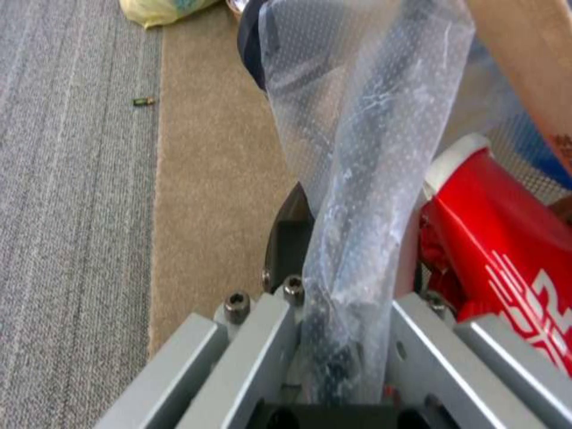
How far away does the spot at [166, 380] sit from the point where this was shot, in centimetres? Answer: Approx. 6.7 centimetres.
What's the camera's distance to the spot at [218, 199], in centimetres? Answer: Approx. 51.9 centimetres.
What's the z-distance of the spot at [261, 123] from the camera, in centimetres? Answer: Approx. 59.7 centimetres.
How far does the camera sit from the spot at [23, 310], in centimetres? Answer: Approx. 42.2 centimetres.
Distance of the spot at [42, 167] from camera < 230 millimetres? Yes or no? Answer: No.
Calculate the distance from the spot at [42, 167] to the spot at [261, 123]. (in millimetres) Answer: Approx. 403 millimetres.
